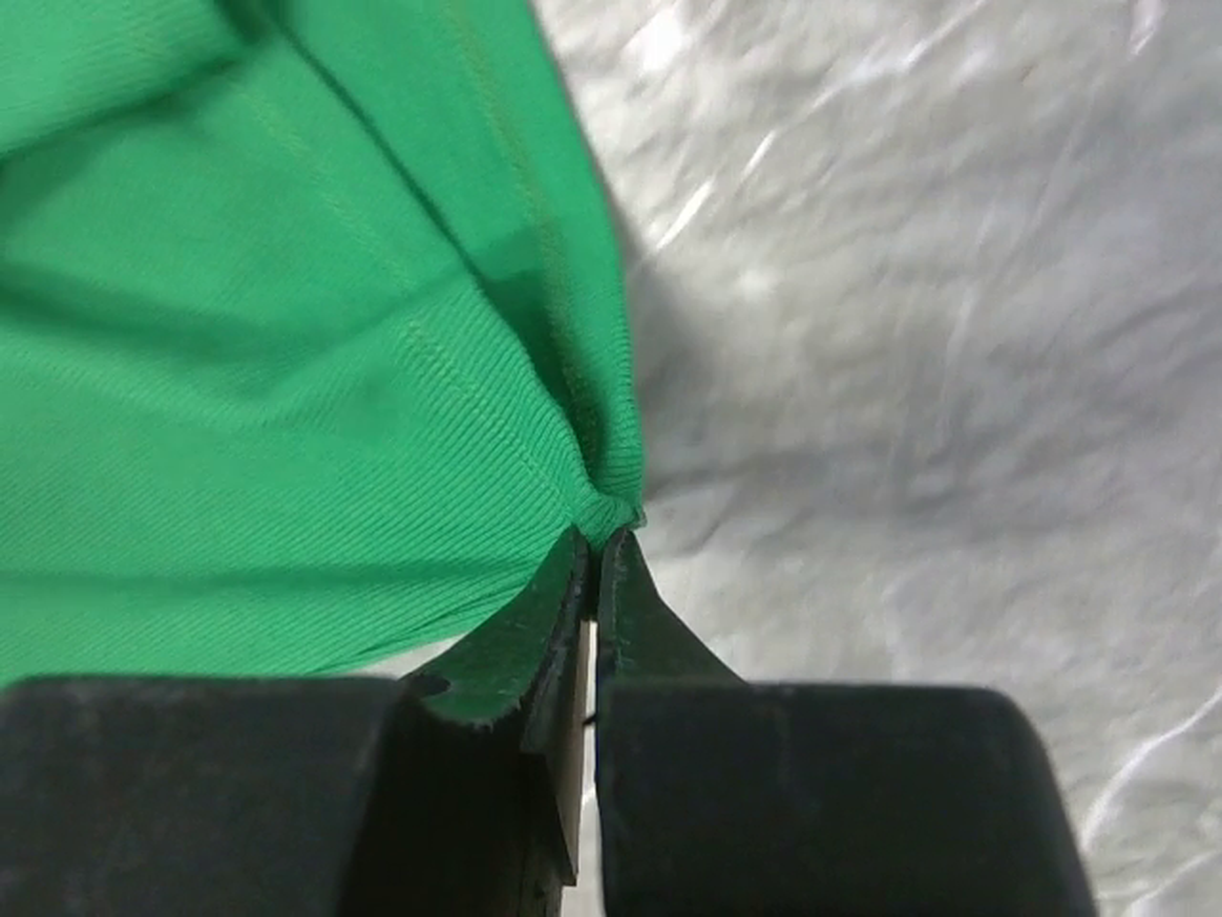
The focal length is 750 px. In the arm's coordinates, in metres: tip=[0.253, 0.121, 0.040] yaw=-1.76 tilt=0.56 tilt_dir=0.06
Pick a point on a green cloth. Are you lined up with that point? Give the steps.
Green cloth: pixel (316, 373)
Spot straight below the gripper: (617, 508)
Gap right in the image ≈ -0.073 m
Gap up in the image ≈ 0.028 m
Image right, in the arm's axes = (cos(yaw), sin(yaw)) = (cos(-1.76), sin(-1.76)) = (-0.188, -0.982)
Image up, in the arm's axes = (-sin(yaw), cos(yaw)) = (0.982, -0.188)
Move = gap right × image right + gap up × image up = -0.073 × (-0.188, -0.982) + 0.028 × (0.982, -0.188) = (0.041, 0.066) m
New position = tip + move = (0.253, 0.121) + (0.041, 0.066) = (0.294, 0.187) m
Length of the move = √(0.041² + 0.066²) = 0.078 m
Lined up (within 0.02 m)? 0.078 ≥ 0.02, so no
